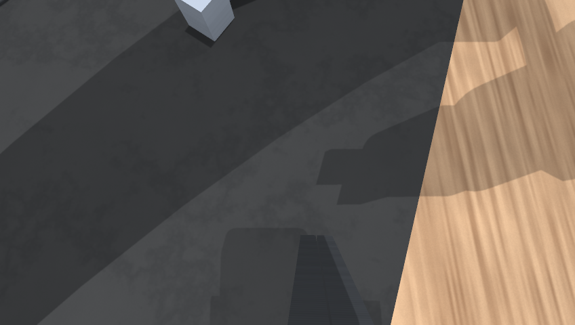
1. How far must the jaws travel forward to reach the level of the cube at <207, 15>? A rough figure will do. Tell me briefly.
About 72 mm, forward only.
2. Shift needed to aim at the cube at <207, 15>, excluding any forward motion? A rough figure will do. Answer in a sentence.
Move 64 mm left and 111 mm up to align with the cube at <207, 15>.
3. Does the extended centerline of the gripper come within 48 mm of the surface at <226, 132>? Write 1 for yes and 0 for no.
0
